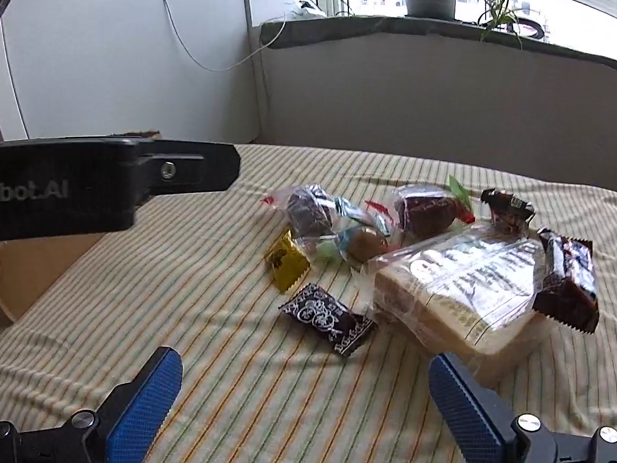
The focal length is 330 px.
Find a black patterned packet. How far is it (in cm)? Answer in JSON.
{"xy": [326, 319], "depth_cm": 17.7}
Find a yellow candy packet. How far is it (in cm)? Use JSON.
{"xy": [285, 259], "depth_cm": 21.4}
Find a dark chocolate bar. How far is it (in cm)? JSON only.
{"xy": [567, 280], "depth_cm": 11.5}
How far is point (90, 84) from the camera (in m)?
0.38
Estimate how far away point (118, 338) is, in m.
0.18
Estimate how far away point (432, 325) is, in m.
0.14
